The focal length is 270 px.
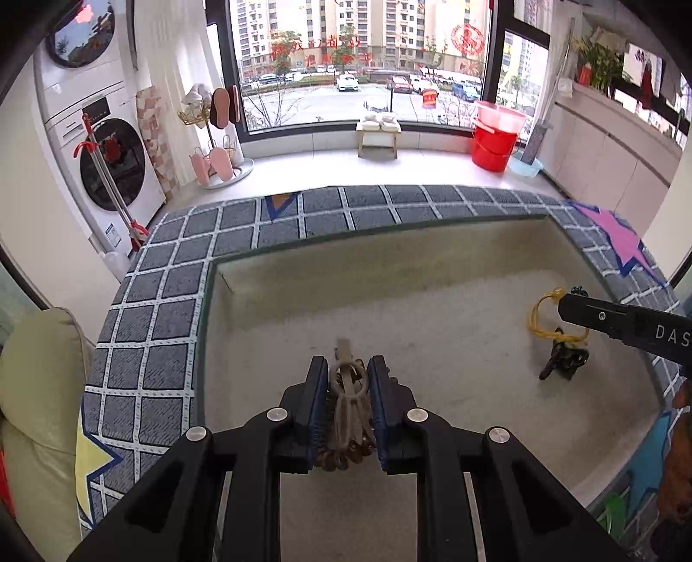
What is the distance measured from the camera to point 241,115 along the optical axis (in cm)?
137.0

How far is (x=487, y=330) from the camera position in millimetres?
158

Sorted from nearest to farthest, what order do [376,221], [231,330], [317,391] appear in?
[317,391], [231,330], [376,221]

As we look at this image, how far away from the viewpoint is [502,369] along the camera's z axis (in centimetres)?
14.1

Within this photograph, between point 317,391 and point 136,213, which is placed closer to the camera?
point 317,391

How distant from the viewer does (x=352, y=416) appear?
4.50 inches

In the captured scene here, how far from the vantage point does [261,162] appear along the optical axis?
1543 millimetres

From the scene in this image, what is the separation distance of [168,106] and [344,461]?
1780 millimetres

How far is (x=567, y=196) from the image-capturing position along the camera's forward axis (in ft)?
4.263

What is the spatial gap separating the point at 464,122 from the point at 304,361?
2.063 metres

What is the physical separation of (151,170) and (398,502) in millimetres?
1756

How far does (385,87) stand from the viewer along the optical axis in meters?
1.349

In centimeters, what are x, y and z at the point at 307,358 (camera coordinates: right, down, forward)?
(-2.4, 3.6, 15.1)

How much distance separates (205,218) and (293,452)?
25.5 centimetres

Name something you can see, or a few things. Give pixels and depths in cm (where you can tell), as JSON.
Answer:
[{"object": "yellow cord bracelet", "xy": [539, 314]}, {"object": "beige tabletop", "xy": [389, 294], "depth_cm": 17.7}, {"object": "grey checked rug", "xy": [164, 268], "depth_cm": 20.2}]

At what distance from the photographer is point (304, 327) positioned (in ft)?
0.535

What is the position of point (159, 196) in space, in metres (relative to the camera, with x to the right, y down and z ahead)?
(-1.144, -0.601, 1.237)

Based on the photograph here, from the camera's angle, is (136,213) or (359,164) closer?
(136,213)
